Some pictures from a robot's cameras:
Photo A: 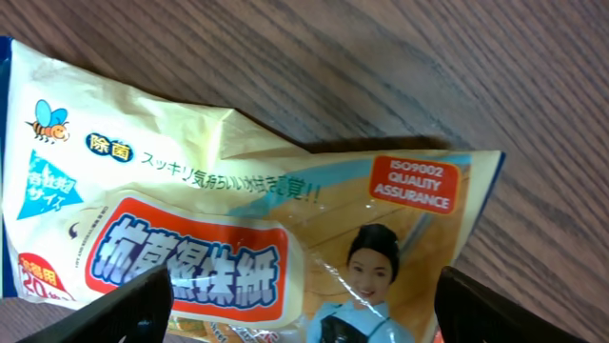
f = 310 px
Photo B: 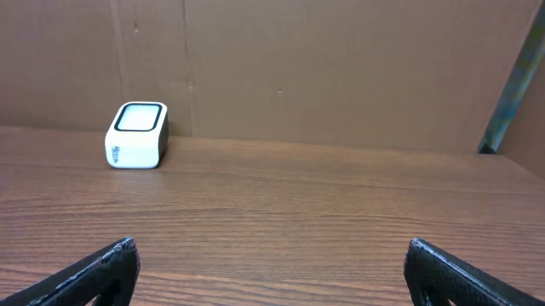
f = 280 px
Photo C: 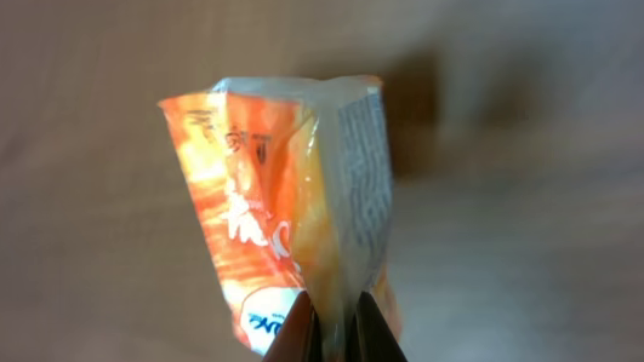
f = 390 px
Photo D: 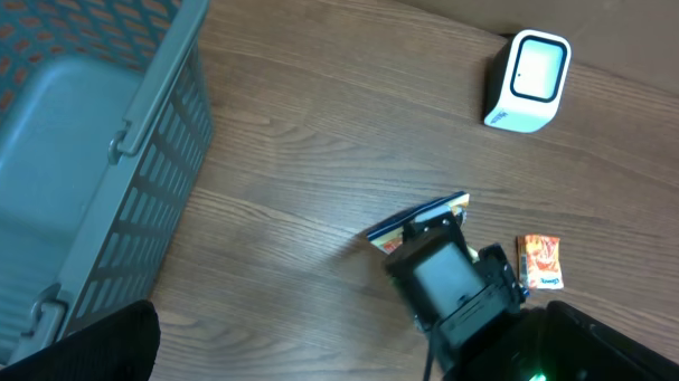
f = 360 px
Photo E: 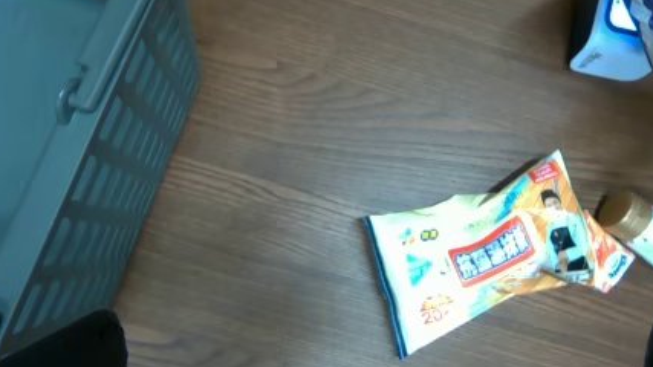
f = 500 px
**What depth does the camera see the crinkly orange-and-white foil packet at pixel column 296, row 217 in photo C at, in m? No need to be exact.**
0.08

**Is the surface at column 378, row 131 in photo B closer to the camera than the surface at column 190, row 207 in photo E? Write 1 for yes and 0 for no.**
0

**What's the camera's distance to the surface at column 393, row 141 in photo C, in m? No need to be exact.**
0.14

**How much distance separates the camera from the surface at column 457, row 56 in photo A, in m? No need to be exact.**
0.14

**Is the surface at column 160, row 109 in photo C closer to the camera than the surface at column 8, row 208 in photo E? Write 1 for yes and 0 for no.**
1

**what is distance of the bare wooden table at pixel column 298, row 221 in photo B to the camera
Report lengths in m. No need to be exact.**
0.40

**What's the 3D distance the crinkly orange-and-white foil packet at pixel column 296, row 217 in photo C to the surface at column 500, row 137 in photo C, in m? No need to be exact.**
0.08

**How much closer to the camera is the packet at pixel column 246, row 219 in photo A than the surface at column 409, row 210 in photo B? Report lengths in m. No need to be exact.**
0.32

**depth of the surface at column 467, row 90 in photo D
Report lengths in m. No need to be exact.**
0.57

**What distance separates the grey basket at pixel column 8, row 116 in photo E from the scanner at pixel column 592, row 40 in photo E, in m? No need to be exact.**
0.58

